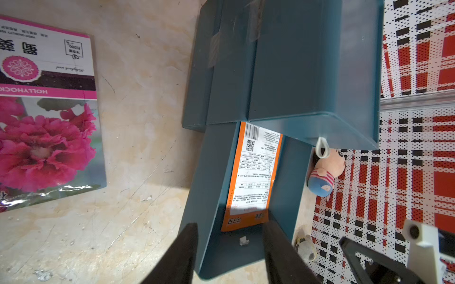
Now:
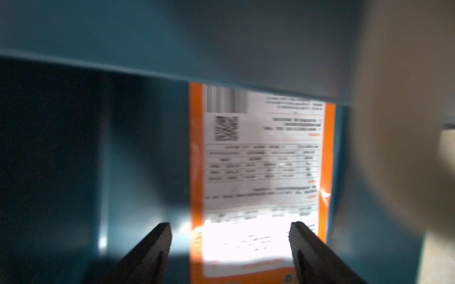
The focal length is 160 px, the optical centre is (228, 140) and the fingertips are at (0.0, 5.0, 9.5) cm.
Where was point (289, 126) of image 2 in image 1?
[268, 148]
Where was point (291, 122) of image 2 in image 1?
[268, 147]
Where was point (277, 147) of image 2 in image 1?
[263, 156]
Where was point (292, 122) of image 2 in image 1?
[269, 146]
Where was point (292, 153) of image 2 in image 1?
[266, 159]
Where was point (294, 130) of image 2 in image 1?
[269, 150]
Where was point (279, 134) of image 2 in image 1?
[264, 151]
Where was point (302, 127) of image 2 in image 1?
[271, 149]
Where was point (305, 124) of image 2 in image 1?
[272, 148]
